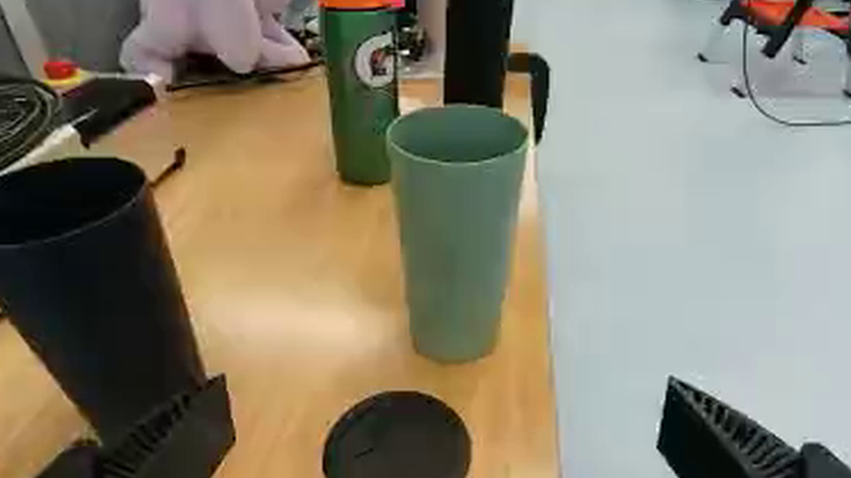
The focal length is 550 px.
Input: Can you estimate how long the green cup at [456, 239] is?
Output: 18.3 centimeters
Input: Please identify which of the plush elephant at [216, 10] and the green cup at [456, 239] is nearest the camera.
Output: the green cup
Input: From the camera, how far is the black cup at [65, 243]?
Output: 24.3 centimeters
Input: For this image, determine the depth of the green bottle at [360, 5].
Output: 51.1 centimeters
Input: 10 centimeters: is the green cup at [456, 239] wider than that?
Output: no
